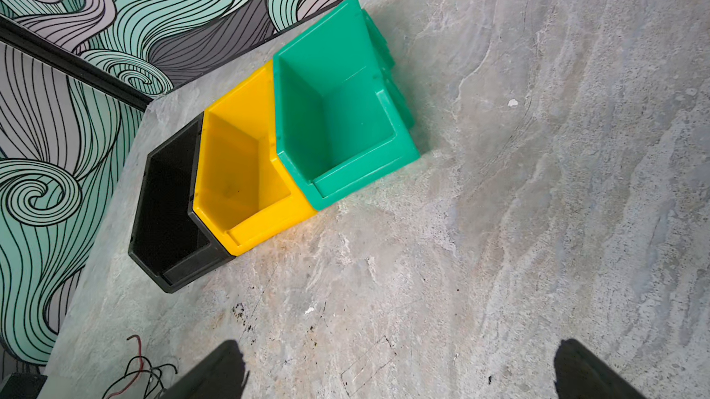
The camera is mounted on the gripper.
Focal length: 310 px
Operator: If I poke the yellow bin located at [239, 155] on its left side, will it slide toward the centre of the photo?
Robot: yes
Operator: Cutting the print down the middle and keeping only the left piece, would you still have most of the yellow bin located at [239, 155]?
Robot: yes
